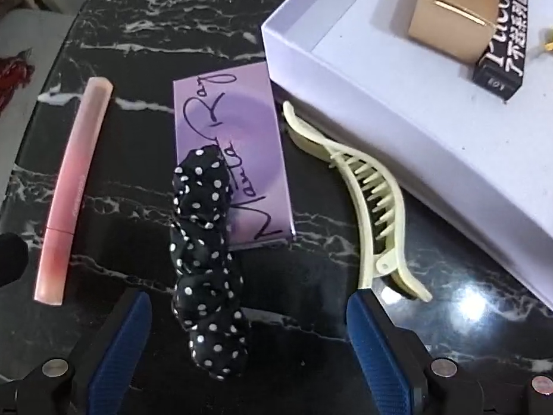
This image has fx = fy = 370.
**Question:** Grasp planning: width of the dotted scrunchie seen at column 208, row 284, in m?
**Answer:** 0.025 metres, roughly.

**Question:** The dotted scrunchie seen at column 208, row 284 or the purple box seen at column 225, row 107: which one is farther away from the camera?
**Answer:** The purple box is further away.

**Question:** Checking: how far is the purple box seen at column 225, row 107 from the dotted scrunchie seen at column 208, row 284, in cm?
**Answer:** Estimated: 8.5 centimetres.

